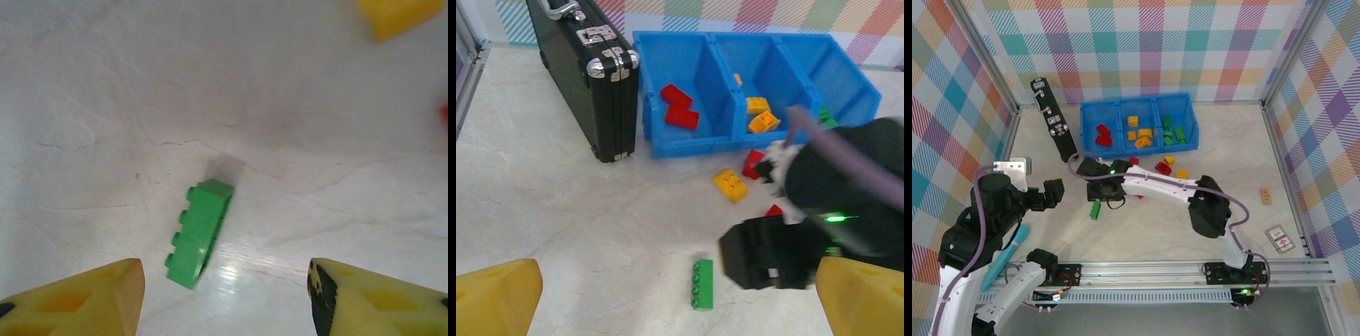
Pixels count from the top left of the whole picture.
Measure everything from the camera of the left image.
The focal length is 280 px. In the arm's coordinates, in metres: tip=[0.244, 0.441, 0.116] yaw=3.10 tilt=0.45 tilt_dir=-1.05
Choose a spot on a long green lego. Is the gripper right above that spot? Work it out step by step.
Long green lego: pixel (199, 233)
Going straight down, the gripper lands at: (259, 209)
Error right in the picture ≈ -0.032 m
Error up in the picture ≈ -0.008 m
Picture right, in the arm's axes = (cos(yaw), sin(yaw)) = (cos(3.10), sin(3.10)) = (-0.999, 0.042)
Picture up, in the arm's axes = (-sin(yaw), cos(yaw)) = (-0.042, -0.999)
Move = error right × picture right + error up × picture up = -0.032 × (-0.999, 0.042) + (-0.008) × (-0.042, -0.999) = (0.032, 0.007) m
Goal = tip + move = (0.244, 0.441) + (0.032, 0.007) = (0.276, 0.448) m
Distance to move = √(0.032² + 0.007²) = 0.033 m
Lined up (within 0.02 m)? 0.033 ≥ 0.02, so no
